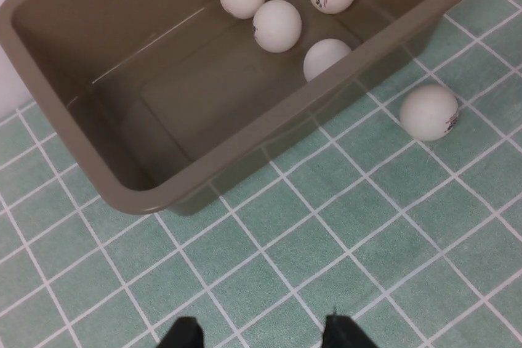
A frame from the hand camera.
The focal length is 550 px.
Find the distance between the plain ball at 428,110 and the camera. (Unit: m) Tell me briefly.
Looking through the camera, the plain ball at 428,110 is about 0.389 metres away.
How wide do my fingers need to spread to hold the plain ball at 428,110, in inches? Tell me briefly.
The plain ball at 428,110 is roughly 1.5 inches across.
